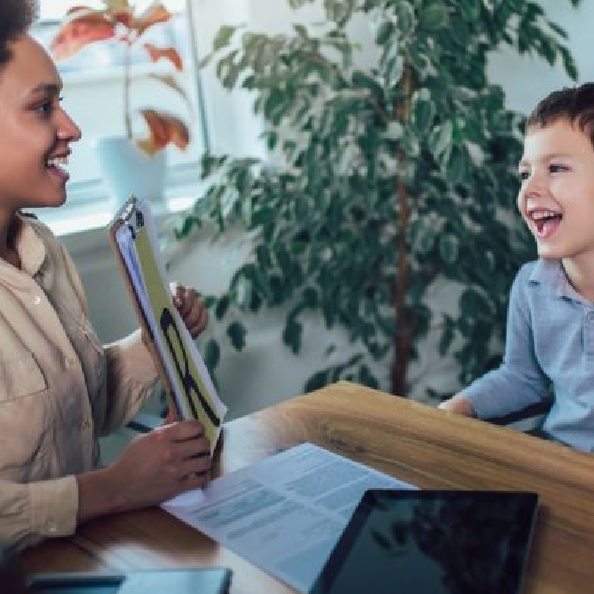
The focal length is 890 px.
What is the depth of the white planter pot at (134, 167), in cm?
228.9
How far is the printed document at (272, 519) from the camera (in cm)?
103.2
